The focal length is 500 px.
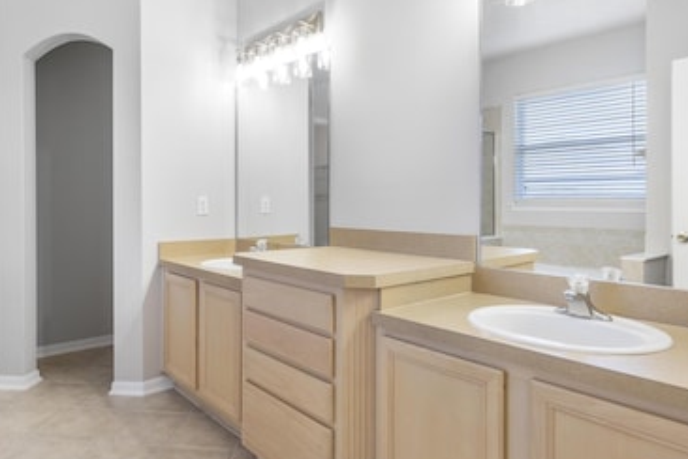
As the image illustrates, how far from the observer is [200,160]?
3.11 metres

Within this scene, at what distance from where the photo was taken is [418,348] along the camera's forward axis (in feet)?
5.05

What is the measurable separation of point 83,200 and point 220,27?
1776 mm

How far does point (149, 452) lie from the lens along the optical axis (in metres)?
2.32

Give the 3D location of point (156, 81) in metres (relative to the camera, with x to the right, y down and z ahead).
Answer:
(-1.13, -0.89, 2.87)

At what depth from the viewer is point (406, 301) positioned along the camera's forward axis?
1.75 meters

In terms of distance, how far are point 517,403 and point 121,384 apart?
243 centimetres

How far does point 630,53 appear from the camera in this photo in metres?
1.58

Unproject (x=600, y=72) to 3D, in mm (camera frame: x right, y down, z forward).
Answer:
(797, -502, 1647)

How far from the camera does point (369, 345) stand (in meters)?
1.69

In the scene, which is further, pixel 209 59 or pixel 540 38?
pixel 209 59

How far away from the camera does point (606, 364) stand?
3.87 feet

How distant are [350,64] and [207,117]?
114 centimetres

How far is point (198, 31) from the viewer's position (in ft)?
10.0

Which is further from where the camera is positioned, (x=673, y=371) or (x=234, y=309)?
(x=234, y=309)

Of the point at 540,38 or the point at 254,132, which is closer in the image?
the point at 540,38

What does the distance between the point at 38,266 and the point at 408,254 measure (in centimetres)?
291

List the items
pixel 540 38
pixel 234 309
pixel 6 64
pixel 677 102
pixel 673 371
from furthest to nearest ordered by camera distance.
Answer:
1. pixel 6 64
2. pixel 234 309
3. pixel 540 38
4. pixel 677 102
5. pixel 673 371

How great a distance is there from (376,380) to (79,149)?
3.19m

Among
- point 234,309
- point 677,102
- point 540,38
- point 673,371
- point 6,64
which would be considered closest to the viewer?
point 673,371

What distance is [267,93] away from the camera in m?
2.96

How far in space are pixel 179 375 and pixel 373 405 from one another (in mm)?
1520

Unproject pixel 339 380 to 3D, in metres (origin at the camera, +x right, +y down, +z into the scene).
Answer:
(-0.03, 0.49, 1.69)
